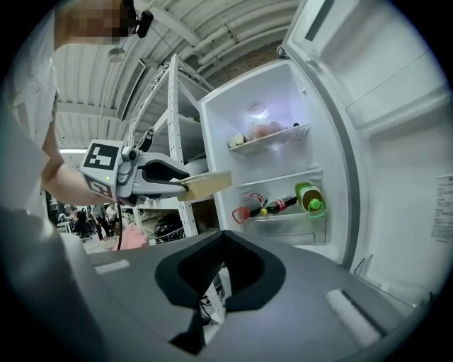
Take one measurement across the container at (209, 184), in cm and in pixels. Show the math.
Physical span ~ 5.2 cm
Edge pixels: (201, 174), (207, 198)
Apparent span = sqrt((207 - 201)**2 + (198 - 174)**2) = 25 px
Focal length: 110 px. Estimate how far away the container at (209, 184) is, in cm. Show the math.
Depth = focal length * physical span / apparent span = 110 * 5.2 / 25 = 22.9 cm
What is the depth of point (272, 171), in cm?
72.1
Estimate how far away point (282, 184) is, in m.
0.671
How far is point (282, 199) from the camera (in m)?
0.504
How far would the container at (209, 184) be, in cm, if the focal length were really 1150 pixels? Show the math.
Depth = focal length * physical span / apparent span = 1150 * 5.2 / 25 = 239.2 cm
